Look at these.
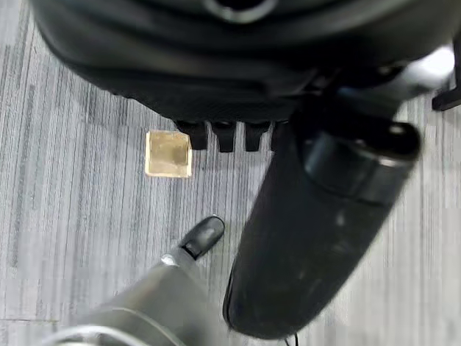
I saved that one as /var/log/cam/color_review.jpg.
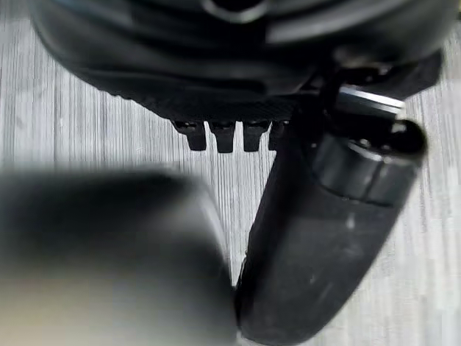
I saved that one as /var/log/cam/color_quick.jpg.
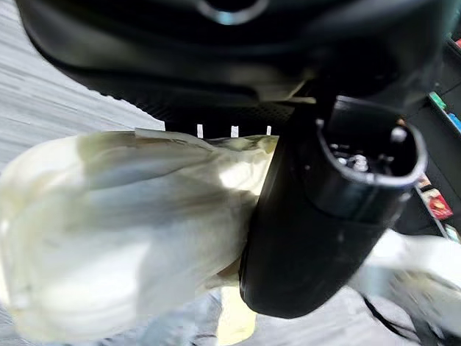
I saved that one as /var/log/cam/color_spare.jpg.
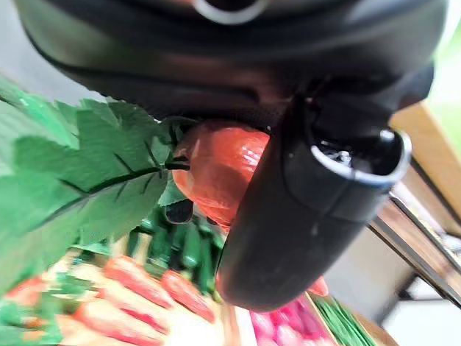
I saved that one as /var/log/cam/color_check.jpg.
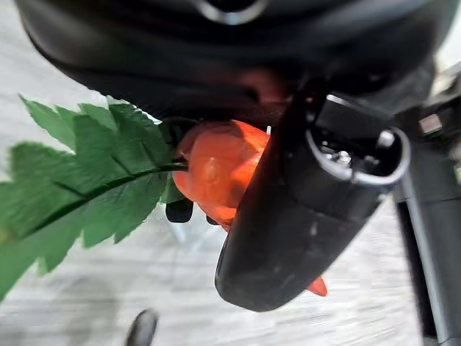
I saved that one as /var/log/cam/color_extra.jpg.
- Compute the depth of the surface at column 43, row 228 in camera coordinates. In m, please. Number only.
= 0.095
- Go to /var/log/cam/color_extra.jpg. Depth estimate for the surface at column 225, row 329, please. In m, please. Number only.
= 0.771
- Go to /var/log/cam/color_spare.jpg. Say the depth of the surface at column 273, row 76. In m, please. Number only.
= 0.052
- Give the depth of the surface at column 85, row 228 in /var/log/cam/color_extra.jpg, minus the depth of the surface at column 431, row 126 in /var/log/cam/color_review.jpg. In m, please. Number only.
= -0.572
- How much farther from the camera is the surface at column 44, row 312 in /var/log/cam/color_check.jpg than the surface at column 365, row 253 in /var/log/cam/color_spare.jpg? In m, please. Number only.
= 0.175
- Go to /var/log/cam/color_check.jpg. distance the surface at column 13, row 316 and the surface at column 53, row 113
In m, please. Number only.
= 0.251
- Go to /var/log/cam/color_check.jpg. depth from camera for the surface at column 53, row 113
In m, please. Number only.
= 0.083
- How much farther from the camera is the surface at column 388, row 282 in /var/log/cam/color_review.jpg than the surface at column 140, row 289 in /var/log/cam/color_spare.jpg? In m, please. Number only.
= 0.516
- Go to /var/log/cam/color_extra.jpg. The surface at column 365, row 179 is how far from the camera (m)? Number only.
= 0.043
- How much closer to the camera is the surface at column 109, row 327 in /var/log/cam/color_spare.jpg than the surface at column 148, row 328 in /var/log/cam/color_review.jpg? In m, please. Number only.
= 0.077
